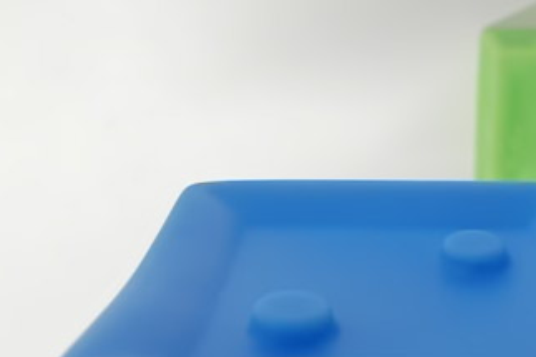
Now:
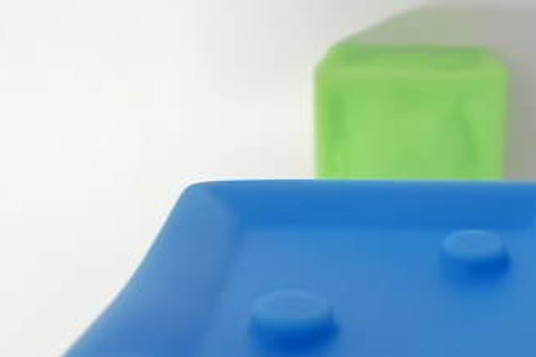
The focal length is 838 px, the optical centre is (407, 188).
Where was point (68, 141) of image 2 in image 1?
[205, 135]
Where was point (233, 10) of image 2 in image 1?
out of view
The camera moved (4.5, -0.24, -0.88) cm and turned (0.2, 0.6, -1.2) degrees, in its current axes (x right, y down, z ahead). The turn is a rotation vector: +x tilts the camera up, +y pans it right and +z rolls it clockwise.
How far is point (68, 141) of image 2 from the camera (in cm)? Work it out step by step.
In image 1: (205, 135)
Lens distortion: small
Without the rotation = (205, 135) rotated by (-0.2, -0.6, 1.2) degrees = (197, 133)
Shift in x = 197 - 68 = 129 px
Pixels from centre = 197 - 407 = -210 px
Depth = (focal length * move right - pixels from centre * move ahead) / shift = (838 * 4.5 - (-210) * (-0.88)) / 129 = (3771 - 184.8) / 129 = 3586.2 / 129 = 27.8 cm
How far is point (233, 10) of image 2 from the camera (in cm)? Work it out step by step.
In image 1: out of view, so can't triangulate
Depth by eye ≈ 27.1 cm
